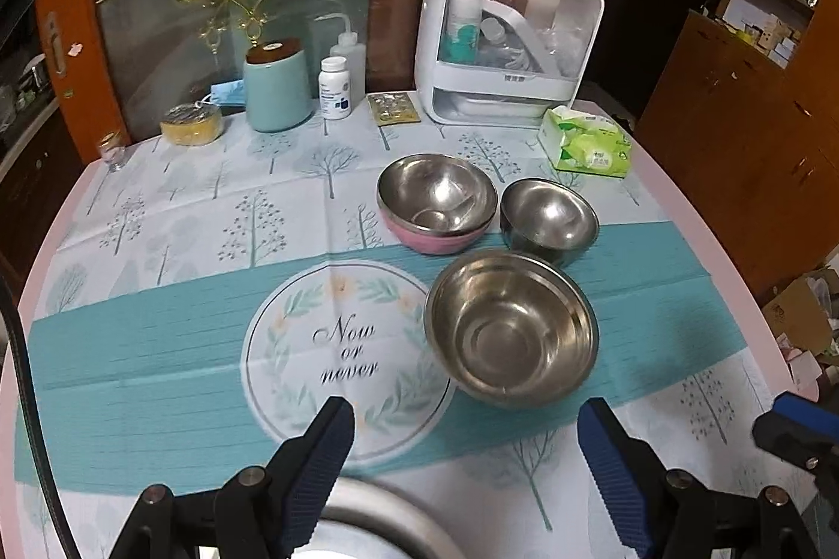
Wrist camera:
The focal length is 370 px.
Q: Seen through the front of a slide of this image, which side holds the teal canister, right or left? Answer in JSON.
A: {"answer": "left"}
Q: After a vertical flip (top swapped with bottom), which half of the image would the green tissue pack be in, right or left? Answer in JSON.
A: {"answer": "right"}
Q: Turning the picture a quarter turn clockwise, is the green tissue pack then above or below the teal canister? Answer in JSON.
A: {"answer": "below"}
